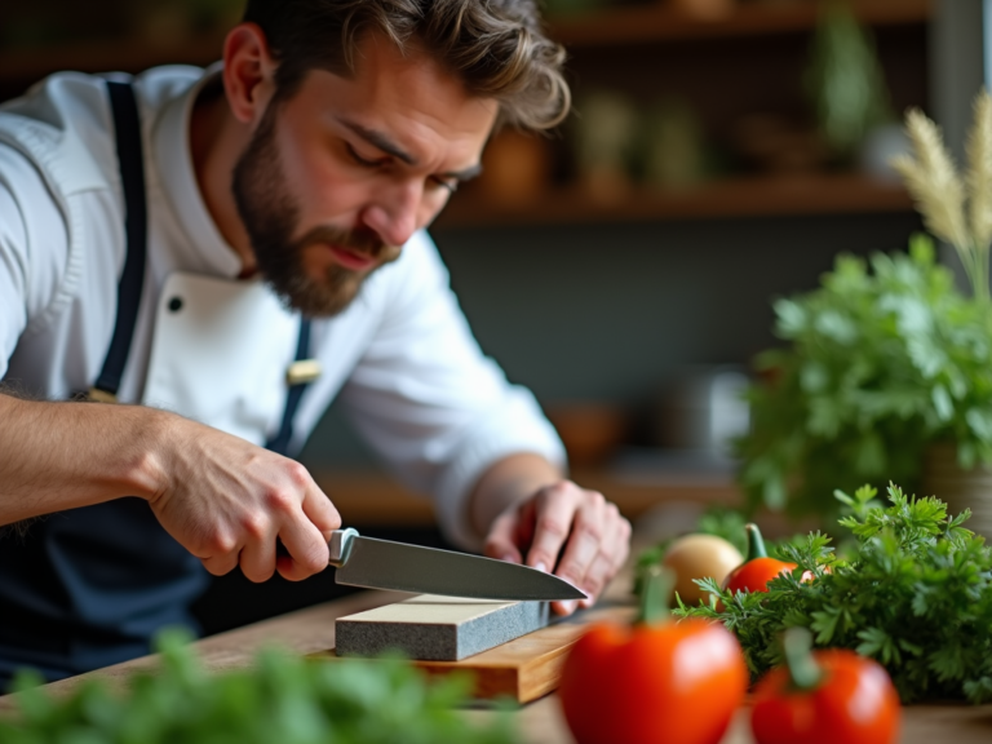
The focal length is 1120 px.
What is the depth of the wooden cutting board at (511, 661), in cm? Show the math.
Edge pixels: (425, 671), (635, 610)
True size ≈ 17.6 cm
Size in pixels = sqrt((635 - 425)^2 + (671 - 610)^2) = 219 px
Depth = focal length * true size / size in pixels = 1120 * 17.6 / 219 = 90.0 cm
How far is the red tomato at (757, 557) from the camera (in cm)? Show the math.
Edge pixels: (765, 547), (725, 588)
True size ≈ 5.2 cm
Size in pixels = sqrt((765 - 725)^2 + (588 - 547)^2) = 57 px
Depth = focal length * true size / size in pixels = 1120 * 5.2 / 57 = 102.2 cm
